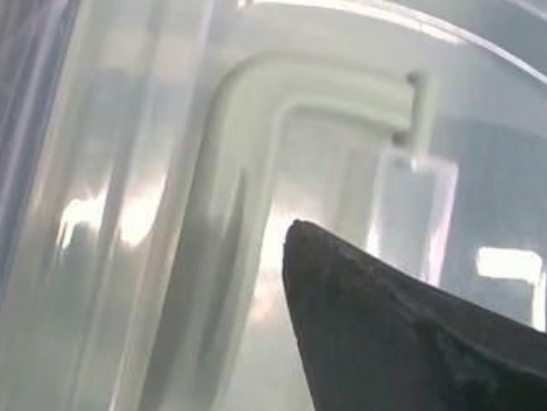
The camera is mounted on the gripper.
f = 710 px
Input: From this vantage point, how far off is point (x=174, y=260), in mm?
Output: 180 millimetres
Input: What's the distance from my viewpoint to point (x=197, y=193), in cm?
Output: 18.2 centimetres
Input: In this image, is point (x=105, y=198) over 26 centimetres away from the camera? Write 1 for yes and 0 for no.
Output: 0
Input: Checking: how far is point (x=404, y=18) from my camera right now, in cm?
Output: 20.8 centimetres
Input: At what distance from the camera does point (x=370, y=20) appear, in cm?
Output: 20.3 centimetres
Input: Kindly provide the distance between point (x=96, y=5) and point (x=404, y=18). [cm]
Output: 8.7 centimetres
